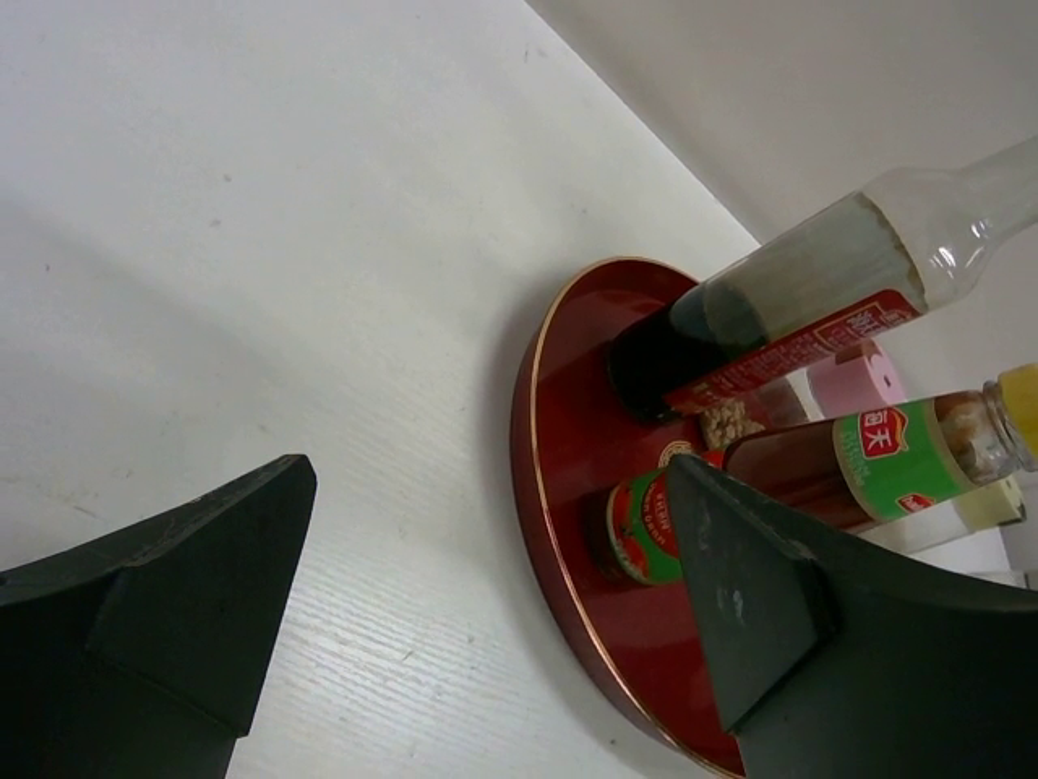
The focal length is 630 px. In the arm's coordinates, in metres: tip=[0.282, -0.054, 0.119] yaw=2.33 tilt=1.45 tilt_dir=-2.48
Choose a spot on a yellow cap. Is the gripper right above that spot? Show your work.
Yellow cap: at (1017, 382)
Going straight down, the gripper lands at: (296, 568)
Error right in the image ≈ 0.145 m
Error up in the image ≈ 0.042 m
Image right, in the arm's axes = (cos(yaw), sin(yaw)) = (cos(2.33), sin(2.33)) = (-0.688, 0.725)
Image up, in the arm's axes = (-sin(yaw), cos(yaw)) = (-0.725, -0.688)
Move = error right × image right + error up × image up = 0.145 × (-0.688, 0.725) + 0.042 × (-0.725, -0.688) = (-0.130, 0.076) m
Goal = tip + move = (0.282, -0.054) + (-0.130, 0.076) = (0.152, 0.022) m
Distance to move = √((-0.130)² + 0.076²) = 0.151 m
Lined up (within 0.02 m)? 0.151 ≥ 0.02, so no
